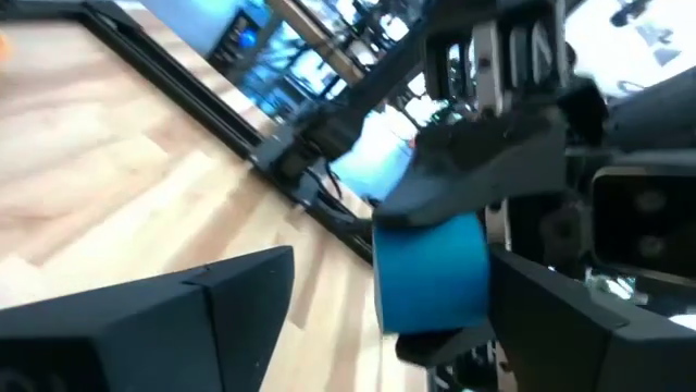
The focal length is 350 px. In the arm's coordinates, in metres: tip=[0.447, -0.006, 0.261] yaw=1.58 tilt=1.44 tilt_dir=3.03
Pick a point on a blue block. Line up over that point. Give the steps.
Blue block: pixel (431, 260)
Spot straight below the gripper: (384, 261)
Error right in the picture ≈ 0.005 m
Error up in the picture ≈ -0.007 m
Picture right, in the arm's axes = (cos(yaw), sin(yaw)) = (cos(1.58), sin(1.58)) = (-0.009, 1.000)
Picture up, in the arm's axes = (-sin(yaw), cos(yaw)) = (-1.000, -0.009)
Move = error right · picture right + error up · picture up = 0.005 · (-0.009, 1.000) + (-0.007) · (-1.000, -0.009) = (0.007, 0.005) m
New position = tip + move = (0.447, -0.006) + (0.007, 0.005) = (0.454, -0.001) m
Distance to move = √(0.007² + 0.005²) = 0.009 m
Already lined up (within 0.02 m)? 0.009 < 0.02, so yes
